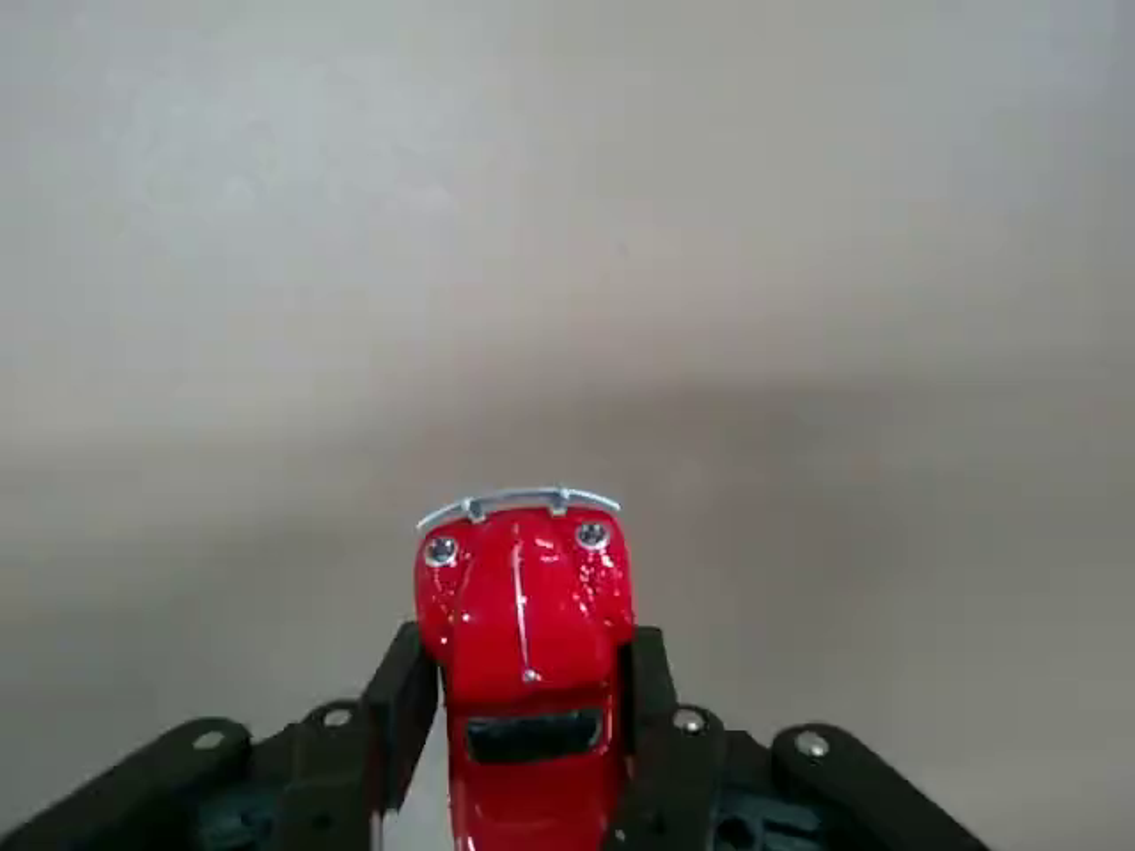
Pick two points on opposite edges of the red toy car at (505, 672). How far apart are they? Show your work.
Actual size ≈ 3.3 cm
Edges: (443, 678), (616, 664)
Size in the image = √((616 - 443)² + (678 - 664)²) = 174 px
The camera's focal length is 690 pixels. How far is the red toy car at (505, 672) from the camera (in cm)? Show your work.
Distance from the camera = focal length · actual size / size in the image = 690 · 3.3 / 174 = 13.1 cm
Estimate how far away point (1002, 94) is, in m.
0.266
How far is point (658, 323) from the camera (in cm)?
28.4
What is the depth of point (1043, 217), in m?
0.278
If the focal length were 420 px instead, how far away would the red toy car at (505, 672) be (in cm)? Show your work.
Distance from the camera = focal length · actual size / size in the image = 420 · 3.3 / 174 = 8.0 cm
